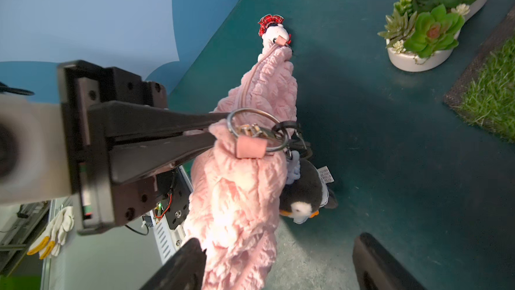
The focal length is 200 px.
Input: Where does the succulent pot at pixel <423, 55> sit, left or right, with respect to the gripper?
Output: Measured against the claw, the succulent pot at pixel <423, 55> lies right.
Input: Along the approach direction, how far is the succulent pot at pixel <423, 55> past the fingertips, in centimetres?
Output: Only counting the approach direction, the succulent pot at pixel <423, 55> is forward of the fingertip plane by 20.2 centimetres.
